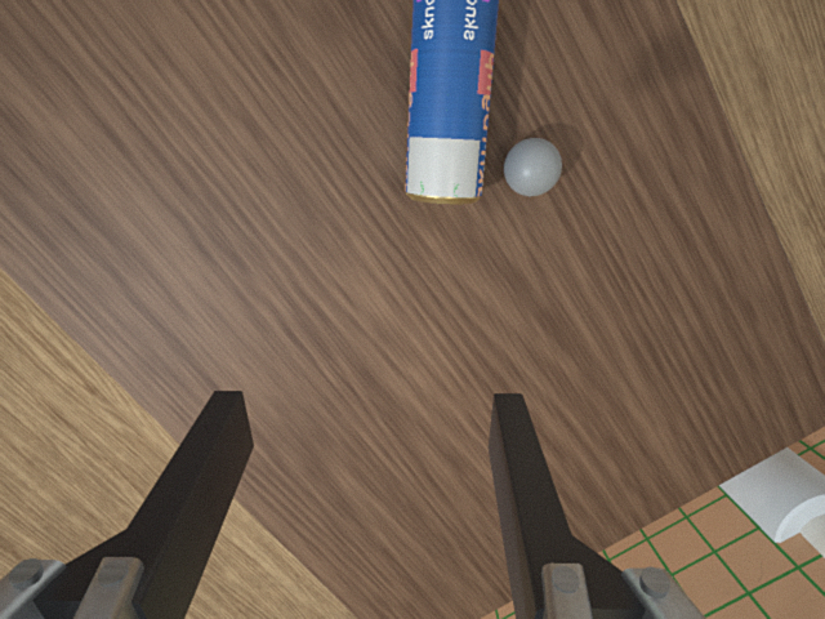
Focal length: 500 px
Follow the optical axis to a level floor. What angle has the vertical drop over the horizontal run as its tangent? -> 71°
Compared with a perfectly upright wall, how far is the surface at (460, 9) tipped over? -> 90°
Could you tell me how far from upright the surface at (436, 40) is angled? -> 60°
